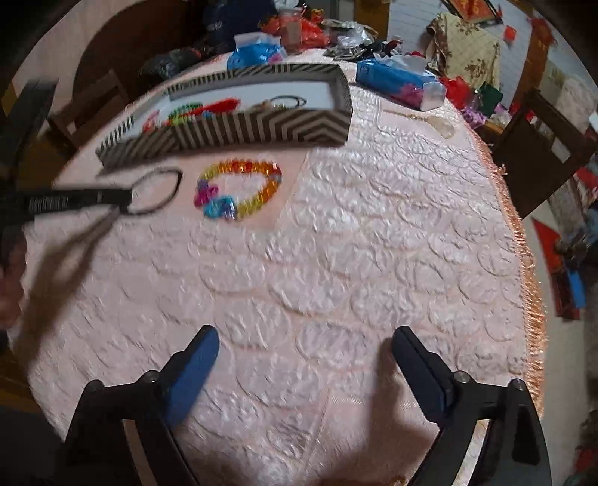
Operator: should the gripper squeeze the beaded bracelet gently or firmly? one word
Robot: Gently
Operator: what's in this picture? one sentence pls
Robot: A gripper's view of a table with a pale pink textured cloth, holding a colorful beaded bracelet, a dark loop and a striped open box, with clutter behind.
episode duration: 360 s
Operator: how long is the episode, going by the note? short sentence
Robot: The episode lasts 360 s.
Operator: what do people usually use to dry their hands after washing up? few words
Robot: a towel
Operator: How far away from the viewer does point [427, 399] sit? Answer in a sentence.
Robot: Point [427, 399] sits about 0.067m away.
